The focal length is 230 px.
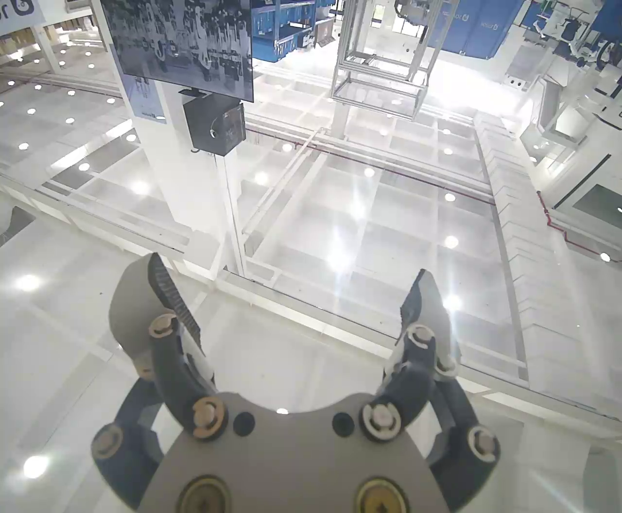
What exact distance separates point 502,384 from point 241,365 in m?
2.60

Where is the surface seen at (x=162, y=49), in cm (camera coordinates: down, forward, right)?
(-111.5, 114.9, -73.5)

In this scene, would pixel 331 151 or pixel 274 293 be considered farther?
pixel 331 151

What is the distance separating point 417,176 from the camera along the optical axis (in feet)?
14.36

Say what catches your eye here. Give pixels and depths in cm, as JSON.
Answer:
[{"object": "ceiling", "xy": [368, 204], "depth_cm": 392.0}]

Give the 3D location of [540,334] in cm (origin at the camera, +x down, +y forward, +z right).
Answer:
(83.1, 234.5, 261.6)

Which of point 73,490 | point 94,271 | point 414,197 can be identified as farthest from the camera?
point 414,197

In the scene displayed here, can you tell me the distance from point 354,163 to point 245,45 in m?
3.87

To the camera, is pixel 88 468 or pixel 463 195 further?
pixel 463 195

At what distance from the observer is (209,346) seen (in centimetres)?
269.9

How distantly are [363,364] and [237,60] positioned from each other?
9.315ft

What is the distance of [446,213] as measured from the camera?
13.276ft

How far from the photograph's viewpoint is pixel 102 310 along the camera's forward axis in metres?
2.70

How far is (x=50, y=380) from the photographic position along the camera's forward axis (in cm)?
222.9

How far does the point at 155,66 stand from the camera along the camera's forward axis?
122.5 centimetres

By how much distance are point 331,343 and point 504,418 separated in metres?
1.96

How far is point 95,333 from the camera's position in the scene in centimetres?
252.6

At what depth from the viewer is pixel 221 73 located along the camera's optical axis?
114.0 centimetres
